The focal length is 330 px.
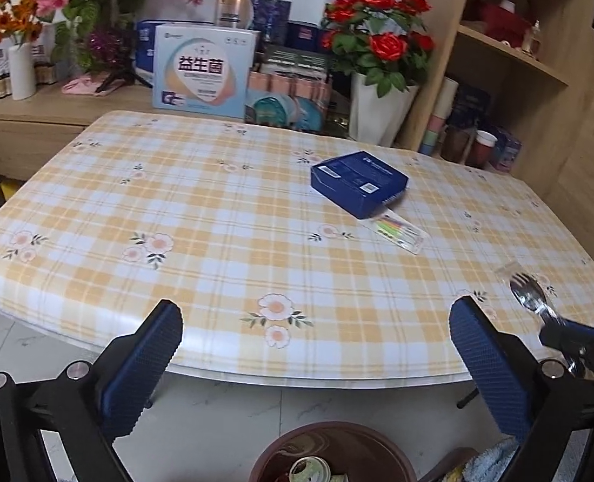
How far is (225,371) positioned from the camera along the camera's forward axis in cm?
31.9

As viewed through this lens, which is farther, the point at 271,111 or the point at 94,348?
the point at 271,111

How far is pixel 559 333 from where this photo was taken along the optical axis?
18.0 cm

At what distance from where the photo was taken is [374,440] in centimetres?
47.5

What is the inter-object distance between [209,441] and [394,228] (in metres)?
0.612

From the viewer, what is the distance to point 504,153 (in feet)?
2.910

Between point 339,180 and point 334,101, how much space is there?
55.2cm

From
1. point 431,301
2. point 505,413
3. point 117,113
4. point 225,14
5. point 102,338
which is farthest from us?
point 225,14

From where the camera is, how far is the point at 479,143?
0.828 meters

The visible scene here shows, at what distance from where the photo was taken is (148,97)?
88.0cm

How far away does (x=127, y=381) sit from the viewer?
0.074 meters

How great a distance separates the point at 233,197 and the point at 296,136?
0.301 m

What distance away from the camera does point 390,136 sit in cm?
81.5

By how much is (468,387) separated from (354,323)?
737 mm

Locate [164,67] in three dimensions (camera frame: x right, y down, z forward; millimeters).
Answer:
(-362, -451, 747)

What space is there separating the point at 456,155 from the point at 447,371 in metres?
0.724

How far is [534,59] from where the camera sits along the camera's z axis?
660mm

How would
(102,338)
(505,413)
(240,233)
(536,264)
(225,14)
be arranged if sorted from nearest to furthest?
1. (505,413)
2. (102,338)
3. (240,233)
4. (536,264)
5. (225,14)

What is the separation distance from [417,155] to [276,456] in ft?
2.448

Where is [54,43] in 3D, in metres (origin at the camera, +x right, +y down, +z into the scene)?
(-0.868, -0.652, 0.775)

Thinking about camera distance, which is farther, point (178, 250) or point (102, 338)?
point (178, 250)

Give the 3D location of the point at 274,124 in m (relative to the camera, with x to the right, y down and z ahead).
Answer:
(-0.058, -0.283, 0.780)
